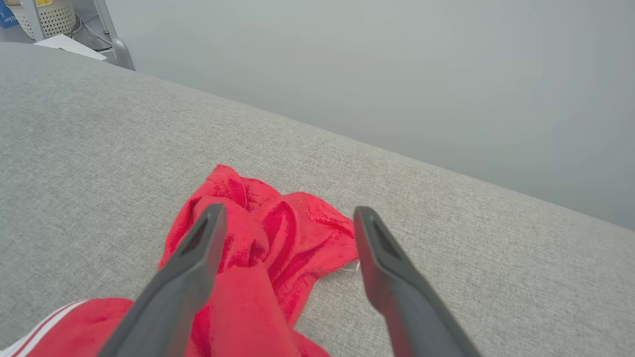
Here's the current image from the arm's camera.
(1) Give me the range from the camera to the garment located at (266, 237). Round it.
Solution: roughly 6 in
(2) Estimate depth: the surface at (69, 55). Round it.
Solution: roughly 16 in
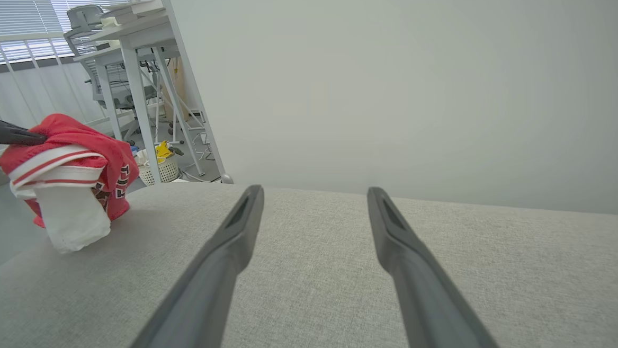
(3) Give me the range from the camera to the garment located at (69, 181). Round it.
Solution: roughly 11 in
(4) Estimate depth: the surface at (565, 120). Round it.
Solution: roughly 16 in
